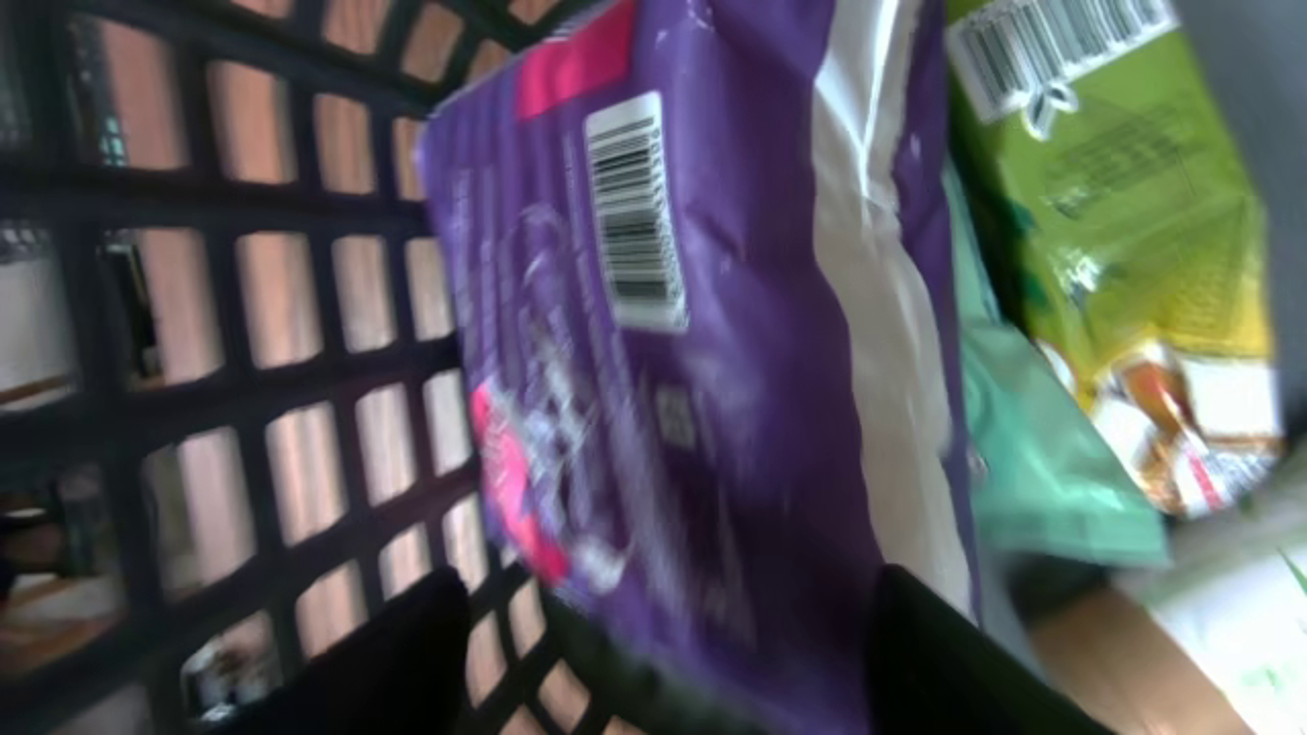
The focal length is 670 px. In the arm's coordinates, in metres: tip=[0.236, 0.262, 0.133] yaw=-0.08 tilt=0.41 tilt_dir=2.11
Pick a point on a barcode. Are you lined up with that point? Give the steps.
Barcode: at (623, 129)
Where the gripper would land: (672, 561)
Error right in the picture ~ -0.006 m
Error up in the picture ~ 0.068 m
Picture right, in the arm's axes = (cos(yaw), sin(yaw)) = (cos(-0.08), sin(-0.08)) = (0.997, -0.080)
Picture up, in the arm's axes = (-sin(yaw), cos(yaw)) = (0.080, 0.997)
Move = error right * picture right + error up * picture up = -0.006 * (0.997, -0.080) + 0.068 * (0.080, 0.997) = (-0.001, 0.068) m
Target = tip + move = (0.236, 0.262) + (-0.001, 0.068) = (0.235, 0.330) m
Distance to move = sqrt((-0.001)**2 + 0.068**2) = 0.068 m
Lined up (within 0.02 m)? 0.068 >= 0.02, so no
